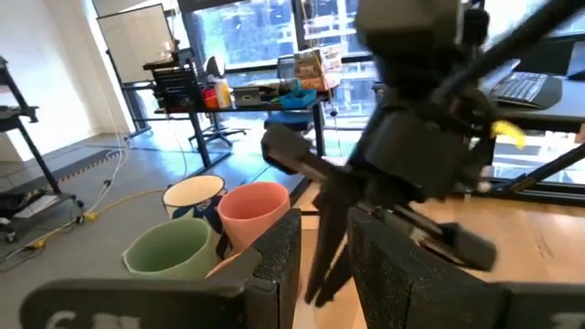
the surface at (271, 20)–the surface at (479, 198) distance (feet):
11.4
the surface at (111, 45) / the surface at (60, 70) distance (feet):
3.2
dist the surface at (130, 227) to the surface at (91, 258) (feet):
1.2
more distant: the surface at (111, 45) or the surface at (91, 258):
surface at (111, 45)
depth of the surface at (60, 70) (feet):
13.1
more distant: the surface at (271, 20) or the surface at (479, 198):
surface at (271, 20)
